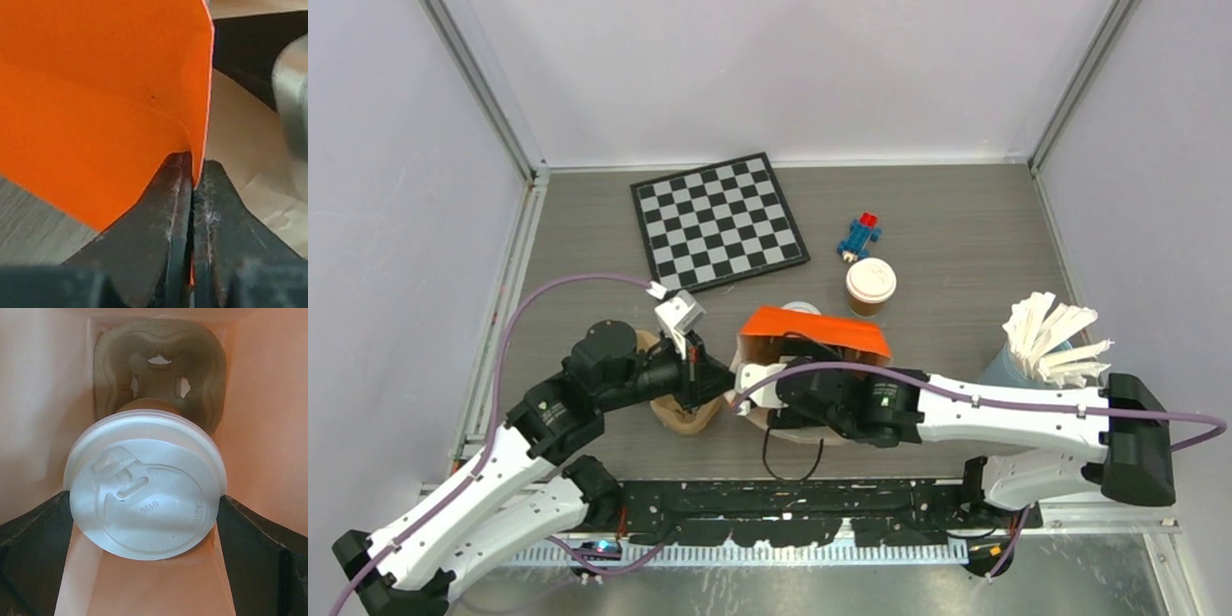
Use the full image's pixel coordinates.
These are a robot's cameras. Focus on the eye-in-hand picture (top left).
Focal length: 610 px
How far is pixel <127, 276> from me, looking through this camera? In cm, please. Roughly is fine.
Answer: 8
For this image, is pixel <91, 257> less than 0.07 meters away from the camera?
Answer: No.
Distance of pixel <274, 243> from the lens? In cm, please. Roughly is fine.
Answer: 9
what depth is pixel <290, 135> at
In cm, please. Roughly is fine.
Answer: 12
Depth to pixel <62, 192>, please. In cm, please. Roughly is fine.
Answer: 21
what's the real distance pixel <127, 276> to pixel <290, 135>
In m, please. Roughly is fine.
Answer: 0.06
